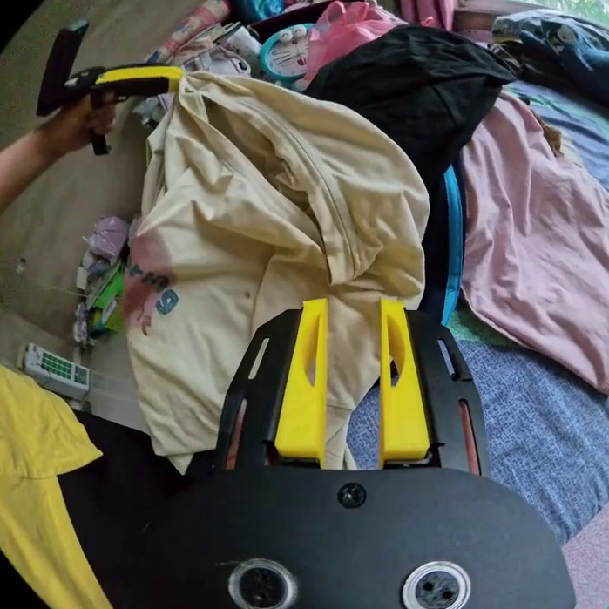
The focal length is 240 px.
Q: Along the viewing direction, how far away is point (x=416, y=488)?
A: 41 millimetres or so.
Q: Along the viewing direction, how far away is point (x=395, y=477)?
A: 44 millimetres or so.
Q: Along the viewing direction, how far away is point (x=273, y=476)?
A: 49 millimetres or so.
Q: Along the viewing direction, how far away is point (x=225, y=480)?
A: 50 millimetres or so.
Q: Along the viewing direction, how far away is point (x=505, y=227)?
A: 200 millimetres or so.
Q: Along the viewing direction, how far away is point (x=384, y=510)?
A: 39 millimetres or so.
